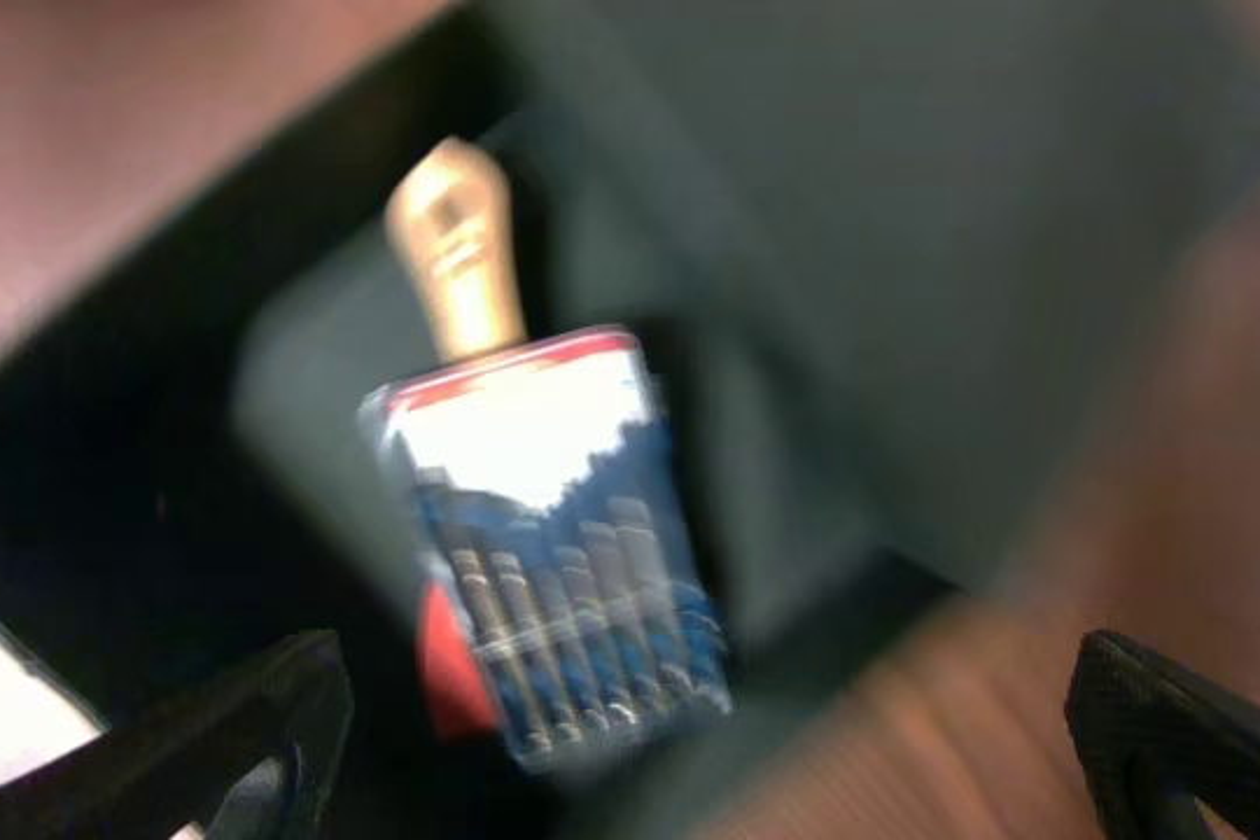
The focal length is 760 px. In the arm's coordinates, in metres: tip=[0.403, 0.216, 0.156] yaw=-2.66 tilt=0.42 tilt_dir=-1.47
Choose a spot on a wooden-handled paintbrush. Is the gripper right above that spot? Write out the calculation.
Wooden-handled paintbrush: at (535, 537)
Where the gripper would land: (629, 514)
Gap right in the picture ~ -0.028 m
Gap up in the picture ~ -0.007 m
Picture right, in the arm's axes = (cos(yaw), sin(yaw)) = (cos(-2.66), sin(-2.66)) = (-0.886, -0.463)
Picture up, in the arm's axes = (-sin(yaw), cos(yaw)) = (0.463, -0.886)
Move = gap right * picture right + gap up * picture up = -0.028 * (-0.886, -0.463) + (-0.007) * (0.463, -0.886) = (0.022, 0.019) m
Target = tip + move = (0.403, 0.216) + (0.022, 0.019) = (0.425, 0.235) m
Length of the move = sqrt(0.022**2 + 0.019**2) = 0.029 m
Lined up (within 0.02 m)? 0.029 >= 0.02, so no
